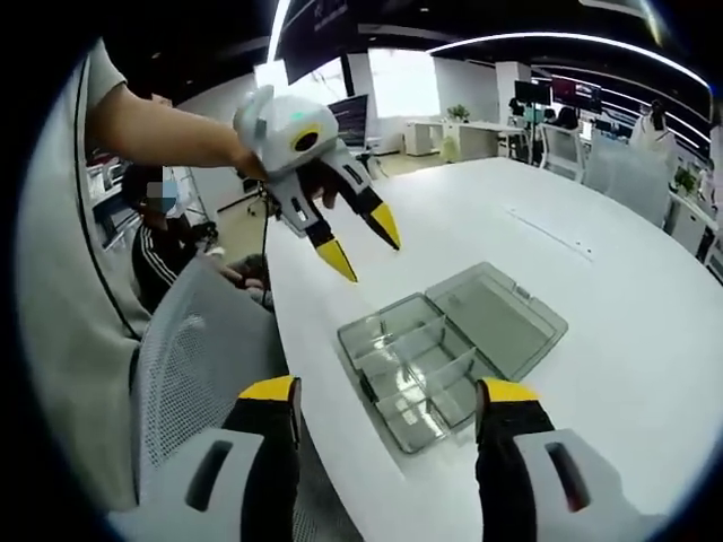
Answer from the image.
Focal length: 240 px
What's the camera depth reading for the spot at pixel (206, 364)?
~20.3 cm
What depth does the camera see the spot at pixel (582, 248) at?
~38.5 cm
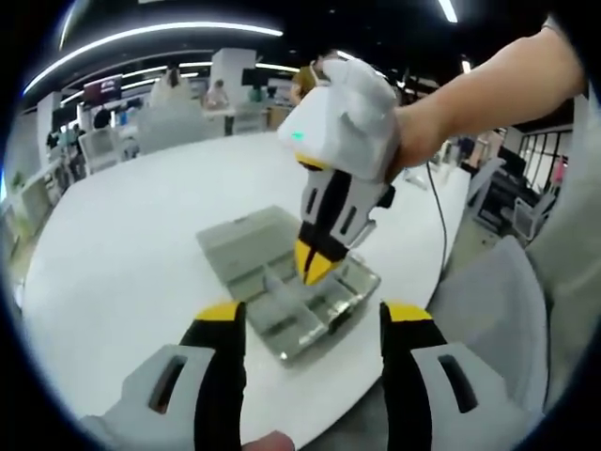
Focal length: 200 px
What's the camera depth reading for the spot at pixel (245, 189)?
~50.7 cm
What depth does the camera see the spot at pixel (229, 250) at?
~28.2 cm
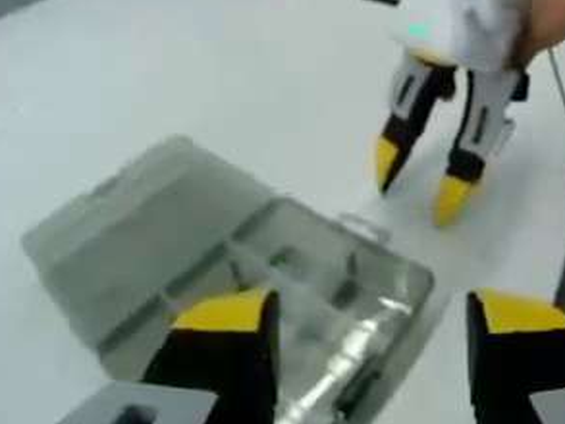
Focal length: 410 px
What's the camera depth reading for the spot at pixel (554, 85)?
~44.7 cm
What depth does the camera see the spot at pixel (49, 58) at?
~57.3 cm
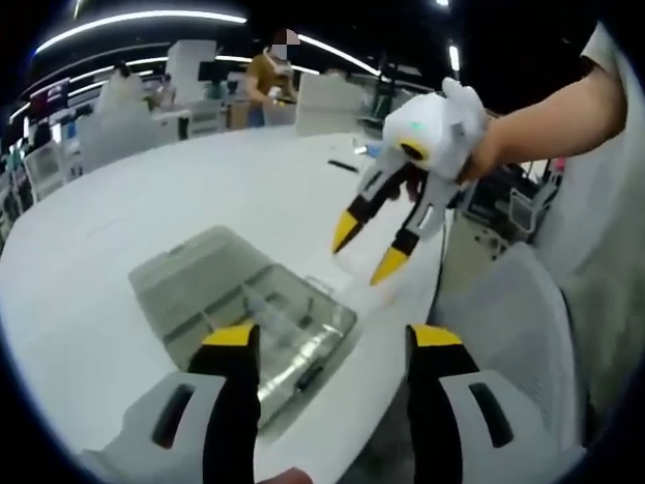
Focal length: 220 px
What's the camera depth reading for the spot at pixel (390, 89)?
~181.5 cm
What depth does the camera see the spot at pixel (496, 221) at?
~225.8 cm
